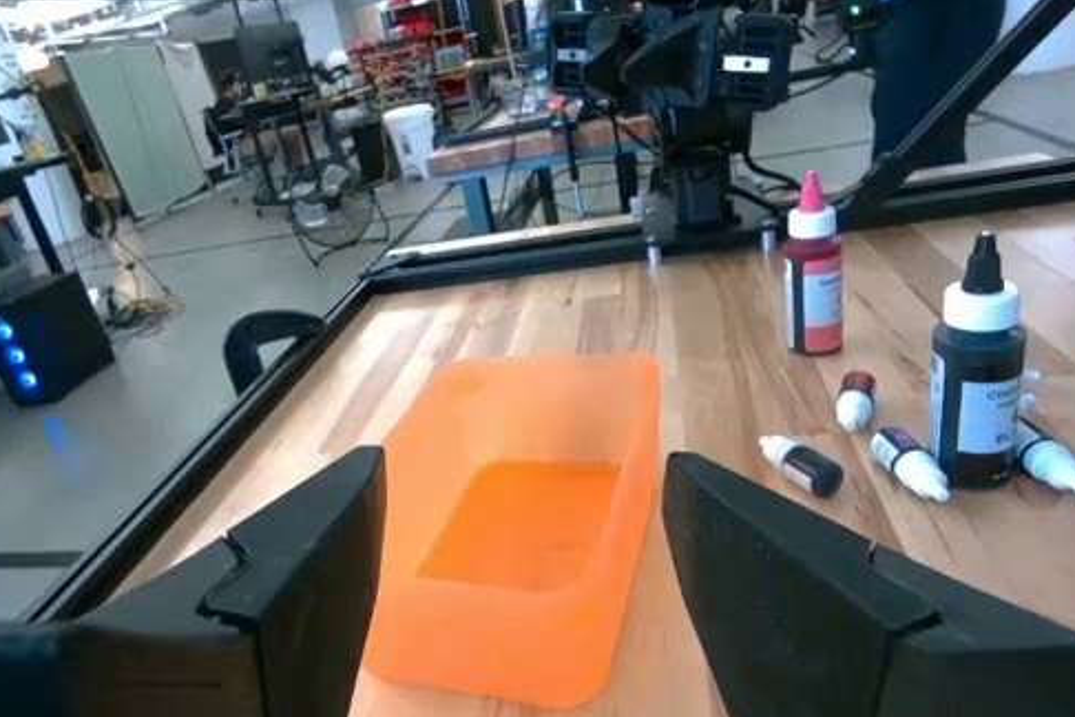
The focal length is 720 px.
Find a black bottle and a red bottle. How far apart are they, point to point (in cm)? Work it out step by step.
Black bottle: pixel (976, 379), depth ≈ 31.1 cm
Red bottle: pixel (812, 268), depth ≈ 45.7 cm
Offset in the image plane ≈ 6.7 cm
Depth offset = 45.7 - 31.1 = 14.6 cm
Distance = √(offset in the image plane² + depth offset²) = √(6.7² + 14.6²) = 16.1 cm
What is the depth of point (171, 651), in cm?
4.2
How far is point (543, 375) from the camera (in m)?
0.41
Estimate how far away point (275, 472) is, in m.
0.49
